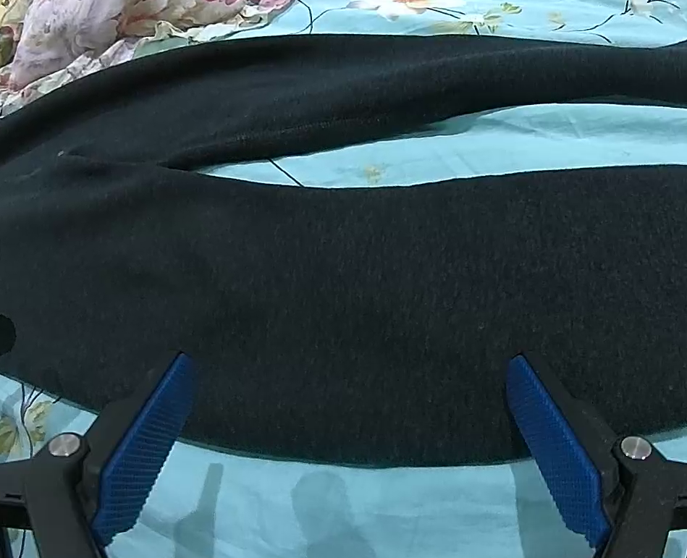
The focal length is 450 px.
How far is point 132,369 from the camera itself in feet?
0.562

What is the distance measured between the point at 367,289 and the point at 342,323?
16 millimetres

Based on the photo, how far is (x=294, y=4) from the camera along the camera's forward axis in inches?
15.64

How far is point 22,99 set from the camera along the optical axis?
1.407 feet

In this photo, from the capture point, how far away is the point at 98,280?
209 mm

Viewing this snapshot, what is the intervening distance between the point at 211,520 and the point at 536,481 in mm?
105

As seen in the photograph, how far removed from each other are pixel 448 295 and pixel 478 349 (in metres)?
0.024

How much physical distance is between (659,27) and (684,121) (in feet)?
0.429

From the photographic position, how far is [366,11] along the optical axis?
35.1cm

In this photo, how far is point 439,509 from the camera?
118 mm

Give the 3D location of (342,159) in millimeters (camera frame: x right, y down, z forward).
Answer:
(0, -64, 234)

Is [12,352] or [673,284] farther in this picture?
[12,352]

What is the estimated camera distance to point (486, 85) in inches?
8.56

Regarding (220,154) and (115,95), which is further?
(115,95)

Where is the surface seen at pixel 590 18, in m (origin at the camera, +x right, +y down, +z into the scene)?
(0.189, -0.193, 0.258)

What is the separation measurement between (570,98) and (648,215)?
3.86 inches

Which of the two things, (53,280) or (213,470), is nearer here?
(213,470)

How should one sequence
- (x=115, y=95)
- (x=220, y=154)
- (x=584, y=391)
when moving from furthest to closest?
(x=115, y=95)
(x=220, y=154)
(x=584, y=391)

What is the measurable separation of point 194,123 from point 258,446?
8.74 inches

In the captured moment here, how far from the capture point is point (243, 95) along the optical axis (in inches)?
11.25

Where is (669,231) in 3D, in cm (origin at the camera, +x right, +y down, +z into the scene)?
(12.4, -1.5, 13.6)

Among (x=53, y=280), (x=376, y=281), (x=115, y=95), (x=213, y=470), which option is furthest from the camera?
(x=115, y=95)

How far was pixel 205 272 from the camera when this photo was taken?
7.66 inches
